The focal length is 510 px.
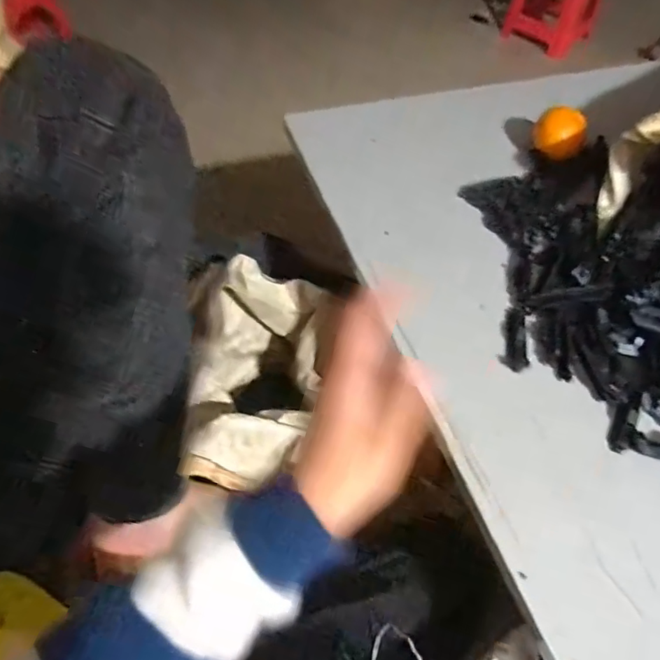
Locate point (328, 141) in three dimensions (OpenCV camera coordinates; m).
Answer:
(0.000, -0.226, 0.657)

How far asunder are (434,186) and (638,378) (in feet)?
1.03

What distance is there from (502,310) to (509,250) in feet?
0.27

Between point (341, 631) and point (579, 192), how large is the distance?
0.52 meters

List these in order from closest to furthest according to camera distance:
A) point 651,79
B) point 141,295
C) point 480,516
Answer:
1. point 480,516
2. point 141,295
3. point 651,79

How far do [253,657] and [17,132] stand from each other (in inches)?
17.83

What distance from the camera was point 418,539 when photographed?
438mm

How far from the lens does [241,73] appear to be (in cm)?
130.9

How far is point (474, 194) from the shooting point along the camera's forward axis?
0.60m

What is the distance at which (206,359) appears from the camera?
643 millimetres

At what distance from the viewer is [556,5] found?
1.95 metres

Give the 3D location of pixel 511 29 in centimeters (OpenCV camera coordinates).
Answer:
(71.6, -116.0, 211.6)

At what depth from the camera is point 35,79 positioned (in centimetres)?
41.7

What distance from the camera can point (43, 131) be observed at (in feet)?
1.44

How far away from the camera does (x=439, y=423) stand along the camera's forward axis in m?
0.41

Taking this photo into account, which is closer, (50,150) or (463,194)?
(50,150)

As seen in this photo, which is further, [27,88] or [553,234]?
[553,234]

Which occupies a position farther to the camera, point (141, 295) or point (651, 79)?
point (651, 79)

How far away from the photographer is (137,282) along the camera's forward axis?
1.747 feet

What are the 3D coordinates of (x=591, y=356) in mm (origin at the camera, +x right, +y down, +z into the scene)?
(235, 25, 447)

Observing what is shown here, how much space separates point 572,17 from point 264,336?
75.65 inches

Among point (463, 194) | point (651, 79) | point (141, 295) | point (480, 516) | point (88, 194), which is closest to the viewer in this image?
point (480, 516)

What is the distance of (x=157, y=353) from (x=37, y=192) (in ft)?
0.64
